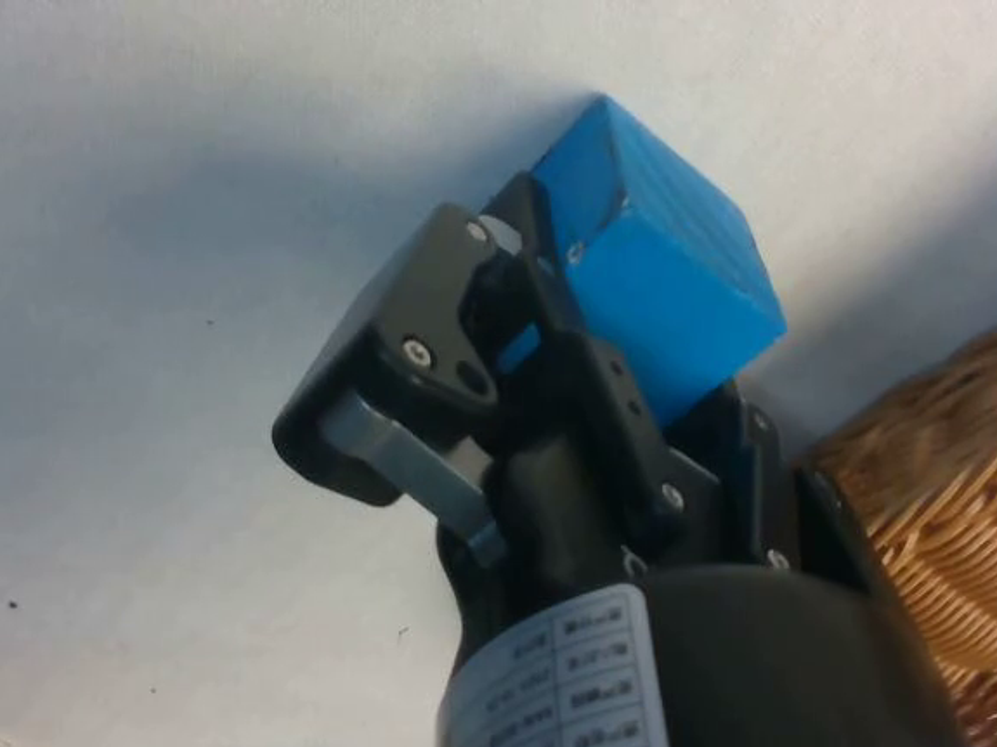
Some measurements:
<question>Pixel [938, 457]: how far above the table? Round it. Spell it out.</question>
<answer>five centimetres</answer>
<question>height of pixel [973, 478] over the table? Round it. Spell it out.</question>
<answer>six centimetres</answer>
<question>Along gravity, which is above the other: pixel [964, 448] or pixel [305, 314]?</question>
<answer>pixel [964, 448]</answer>
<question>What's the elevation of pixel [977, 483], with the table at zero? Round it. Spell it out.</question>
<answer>six centimetres</answer>
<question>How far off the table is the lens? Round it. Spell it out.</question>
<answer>twenty-three centimetres</answer>
